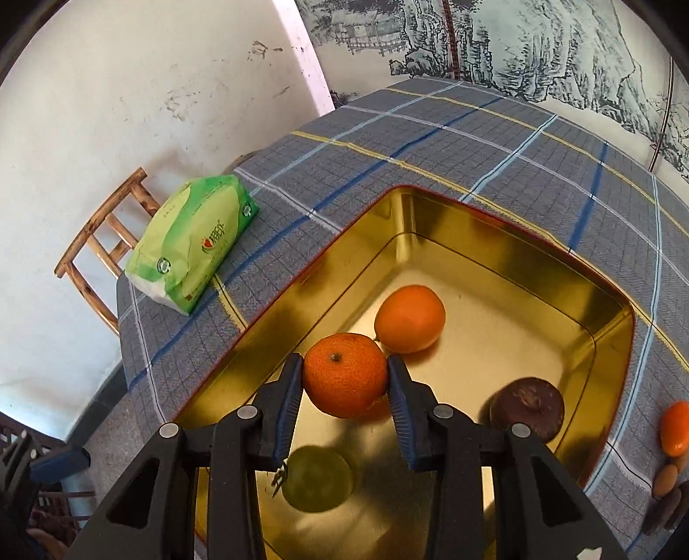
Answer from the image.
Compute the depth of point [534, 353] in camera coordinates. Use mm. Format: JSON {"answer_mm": 132}
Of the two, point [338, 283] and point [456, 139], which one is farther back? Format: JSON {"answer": "point [456, 139]"}
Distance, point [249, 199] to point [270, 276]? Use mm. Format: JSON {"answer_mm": 99}
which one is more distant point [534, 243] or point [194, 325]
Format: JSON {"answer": "point [194, 325]"}
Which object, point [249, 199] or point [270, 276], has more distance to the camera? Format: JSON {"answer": "point [249, 199]"}
